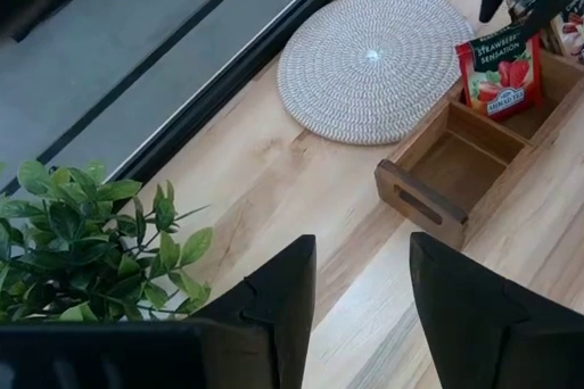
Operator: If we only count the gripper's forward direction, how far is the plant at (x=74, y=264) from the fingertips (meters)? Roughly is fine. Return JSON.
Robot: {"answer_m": 0.09}
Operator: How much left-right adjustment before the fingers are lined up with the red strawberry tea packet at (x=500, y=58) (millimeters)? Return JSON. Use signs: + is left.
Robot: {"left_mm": -116}
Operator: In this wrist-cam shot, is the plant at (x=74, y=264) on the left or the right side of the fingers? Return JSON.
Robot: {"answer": "left"}
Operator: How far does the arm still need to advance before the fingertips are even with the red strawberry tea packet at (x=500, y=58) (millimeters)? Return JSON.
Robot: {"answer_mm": 194}
